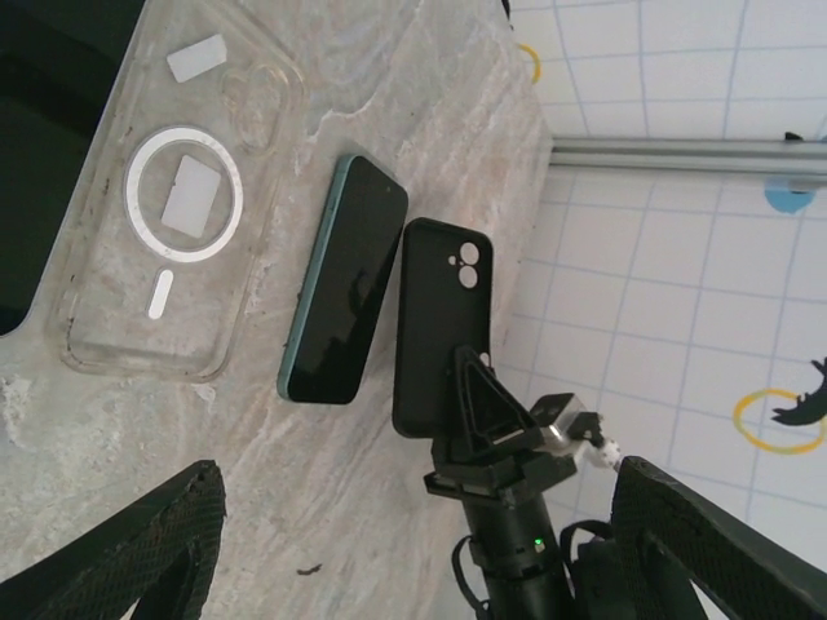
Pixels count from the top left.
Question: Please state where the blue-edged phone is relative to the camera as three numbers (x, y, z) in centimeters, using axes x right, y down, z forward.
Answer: -2.7, -6.2, 30.5

